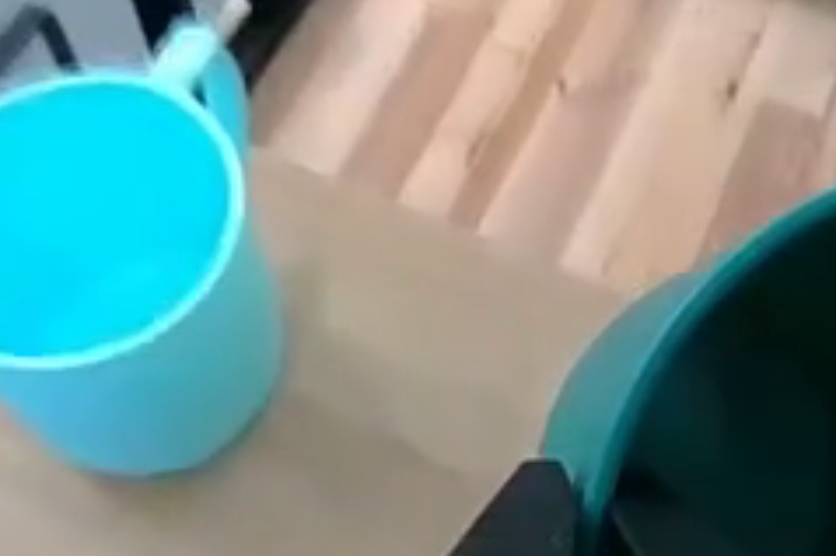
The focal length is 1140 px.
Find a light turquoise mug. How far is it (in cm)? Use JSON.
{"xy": [75, 260], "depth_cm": 34.8}
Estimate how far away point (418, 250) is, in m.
0.38
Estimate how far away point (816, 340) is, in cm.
15.2
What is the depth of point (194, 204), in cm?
33.1
